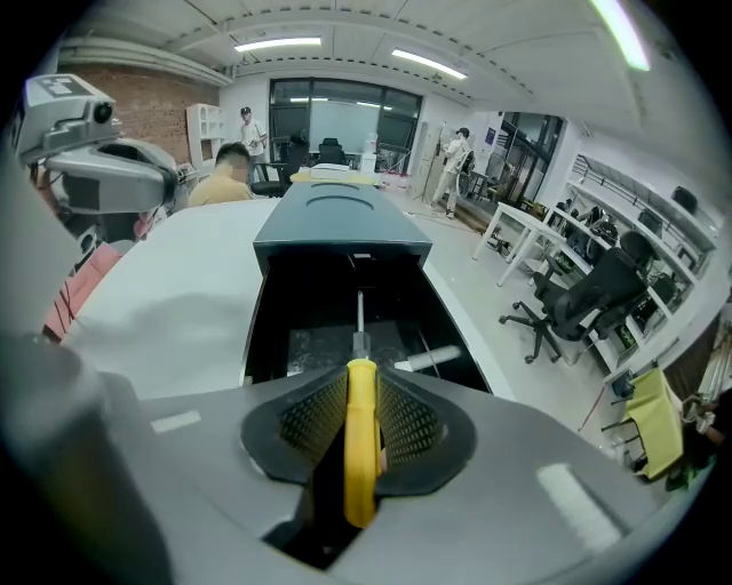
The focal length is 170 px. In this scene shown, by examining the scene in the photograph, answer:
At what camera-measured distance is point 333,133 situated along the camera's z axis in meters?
3.348

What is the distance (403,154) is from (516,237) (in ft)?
11.256

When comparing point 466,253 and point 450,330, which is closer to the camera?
point 450,330

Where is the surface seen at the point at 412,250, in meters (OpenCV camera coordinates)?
(0.042, -0.031, 0.147)

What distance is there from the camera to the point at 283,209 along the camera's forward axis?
0.169 meters

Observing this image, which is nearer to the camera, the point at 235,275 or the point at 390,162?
the point at 235,275

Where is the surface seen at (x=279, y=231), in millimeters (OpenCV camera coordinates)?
(-69, -45, 130)

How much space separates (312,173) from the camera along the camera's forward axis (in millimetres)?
978

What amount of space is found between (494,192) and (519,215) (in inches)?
143.07

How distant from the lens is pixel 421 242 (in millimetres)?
144

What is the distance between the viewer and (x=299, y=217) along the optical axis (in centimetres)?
15.4

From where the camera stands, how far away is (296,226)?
5.44 inches

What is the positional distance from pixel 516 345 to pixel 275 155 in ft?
18.009

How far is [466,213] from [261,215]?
3.971 meters

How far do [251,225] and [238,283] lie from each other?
171 mm

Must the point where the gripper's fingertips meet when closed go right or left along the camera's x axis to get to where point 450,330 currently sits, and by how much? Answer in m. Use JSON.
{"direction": "right", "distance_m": 0.068}

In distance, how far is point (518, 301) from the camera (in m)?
1.495

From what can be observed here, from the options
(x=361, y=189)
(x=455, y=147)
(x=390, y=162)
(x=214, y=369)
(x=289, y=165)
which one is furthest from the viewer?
(x=390, y=162)

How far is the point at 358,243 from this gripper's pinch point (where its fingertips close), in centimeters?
8.9

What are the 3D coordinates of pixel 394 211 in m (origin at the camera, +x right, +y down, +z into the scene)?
(0.036, -0.090, 0.199)

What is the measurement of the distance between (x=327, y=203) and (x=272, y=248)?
0.107m

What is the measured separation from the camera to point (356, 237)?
134 mm

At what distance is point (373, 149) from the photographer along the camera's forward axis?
3349mm

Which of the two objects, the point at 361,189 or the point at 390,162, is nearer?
the point at 361,189

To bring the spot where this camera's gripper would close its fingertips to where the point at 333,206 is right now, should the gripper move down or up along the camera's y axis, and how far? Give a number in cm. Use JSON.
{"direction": "up", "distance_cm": 14.6}

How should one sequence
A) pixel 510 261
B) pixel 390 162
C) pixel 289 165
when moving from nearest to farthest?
1. pixel 289 165
2. pixel 510 261
3. pixel 390 162

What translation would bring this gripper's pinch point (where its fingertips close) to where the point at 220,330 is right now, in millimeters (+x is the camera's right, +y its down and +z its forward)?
(-126, -12, 24)
